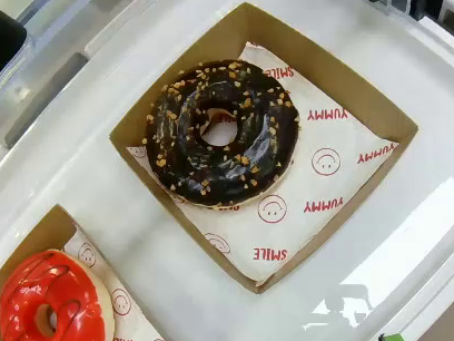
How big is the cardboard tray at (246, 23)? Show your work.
Actual size ≈ 14.4 cm
Edge pixels: (181, 225), (336, 59)
Size in pixels = √((336 − 181)² + (225 − 59)²) = 227 px
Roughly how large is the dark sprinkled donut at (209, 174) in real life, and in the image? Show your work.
Actual size ≈ 9.2 cm
Edge pixels: (185, 197), (259, 68)
Size in pixels = √((259 − 185)² + (197 − 68)²) = 149 px
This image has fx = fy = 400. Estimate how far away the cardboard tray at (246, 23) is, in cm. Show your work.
Distance from the camera = focal length × actual size ÷ size in pixels = 400 × 14.4 ÷ 227 = 25.4 cm
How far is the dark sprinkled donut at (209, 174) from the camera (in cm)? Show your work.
Distance from the camera = focal length × actual size ÷ size in pixels = 400 × 9.2 ÷ 149 = 24.7 cm
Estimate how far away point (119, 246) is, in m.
0.265
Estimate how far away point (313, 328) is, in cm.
23.1
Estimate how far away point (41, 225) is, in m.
0.256
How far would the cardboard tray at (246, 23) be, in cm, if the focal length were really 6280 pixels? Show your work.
Distance from the camera = focal length × actual size ÷ size in pixels = 6280 × 14.4 ÷ 227 = 398.4 cm
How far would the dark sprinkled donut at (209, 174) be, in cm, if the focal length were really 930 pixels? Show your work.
Distance from the camera = focal length × actual size ÷ size in pixels = 930 × 9.2 ÷ 149 = 57.4 cm
